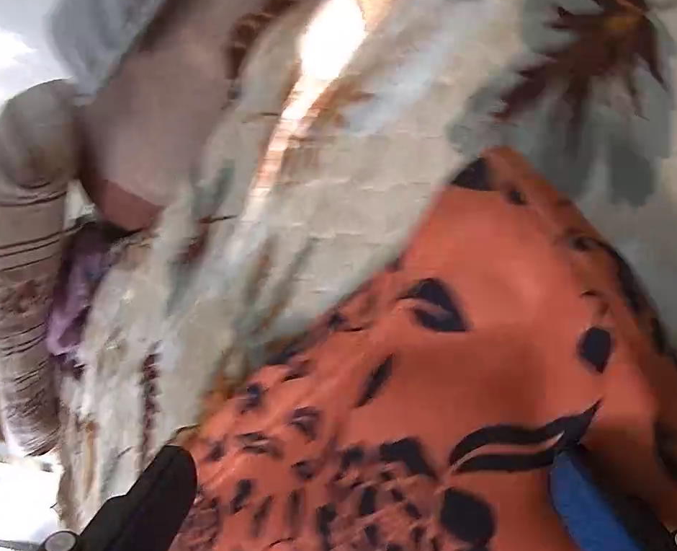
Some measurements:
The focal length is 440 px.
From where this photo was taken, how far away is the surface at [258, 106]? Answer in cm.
39.7 centimeters.
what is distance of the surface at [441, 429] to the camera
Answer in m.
0.124 meters.
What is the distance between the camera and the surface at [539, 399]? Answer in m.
0.103 meters.
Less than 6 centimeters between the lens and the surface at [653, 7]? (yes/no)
No.
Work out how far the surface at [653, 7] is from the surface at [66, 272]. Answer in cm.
73.5 centimeters.
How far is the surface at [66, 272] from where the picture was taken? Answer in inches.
23.6 inches.
